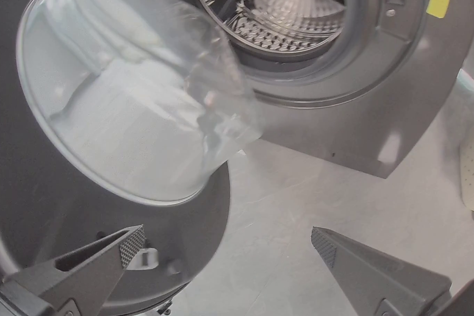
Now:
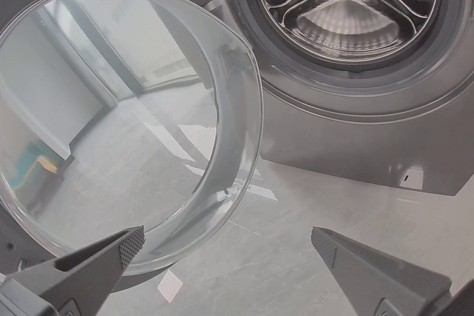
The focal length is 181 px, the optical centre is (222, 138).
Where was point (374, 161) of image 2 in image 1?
[305, 137]
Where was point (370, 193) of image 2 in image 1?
[307, 162]
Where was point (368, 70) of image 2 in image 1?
[288, 64]
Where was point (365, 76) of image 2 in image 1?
[283, 69]
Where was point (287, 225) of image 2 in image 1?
[236, 182]
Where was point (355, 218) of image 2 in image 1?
[290, 182]
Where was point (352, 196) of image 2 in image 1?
[291, 163]
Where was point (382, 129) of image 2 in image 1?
[304, 113]
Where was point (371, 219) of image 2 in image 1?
[303, 185]
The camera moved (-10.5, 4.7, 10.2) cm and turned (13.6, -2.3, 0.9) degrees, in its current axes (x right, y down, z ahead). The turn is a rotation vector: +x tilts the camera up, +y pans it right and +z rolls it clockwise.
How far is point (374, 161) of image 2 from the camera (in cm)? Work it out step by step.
In image 1: (305, 137)
Lens distortion: too large to triangulate
Depth by eye ≈ 33.4 cm
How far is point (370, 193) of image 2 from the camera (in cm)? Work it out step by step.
In image 1: (307, 162)
Lens distortion: too large to triangulate
Depth by eye ≈ 38.9 cm
